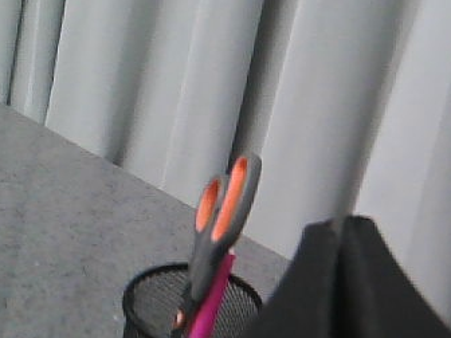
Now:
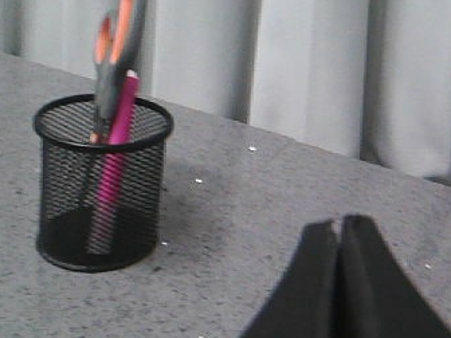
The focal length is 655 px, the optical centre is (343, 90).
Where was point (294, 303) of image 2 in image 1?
on the gripper
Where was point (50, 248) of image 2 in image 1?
out of view
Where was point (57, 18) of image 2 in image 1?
[164, 134]
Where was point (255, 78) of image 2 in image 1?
hidden
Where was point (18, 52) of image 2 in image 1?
[121, 161]
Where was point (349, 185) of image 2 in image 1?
out of view
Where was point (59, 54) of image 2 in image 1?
[159, 170]
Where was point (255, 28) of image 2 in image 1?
[358, 180]
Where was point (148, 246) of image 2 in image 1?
out of view
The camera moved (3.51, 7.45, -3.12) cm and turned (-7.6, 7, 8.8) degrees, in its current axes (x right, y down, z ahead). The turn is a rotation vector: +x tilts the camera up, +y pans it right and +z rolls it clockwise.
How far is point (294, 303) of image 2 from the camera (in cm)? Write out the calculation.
Same point in image 1: it moves with the camera, so can't triangulate
Depth by eye ≈ 8.4 cm
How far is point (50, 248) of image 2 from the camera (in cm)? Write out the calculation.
Same point in image 1: out of view, so can't triangulate
Depth by eye ≈ 44.2 cm
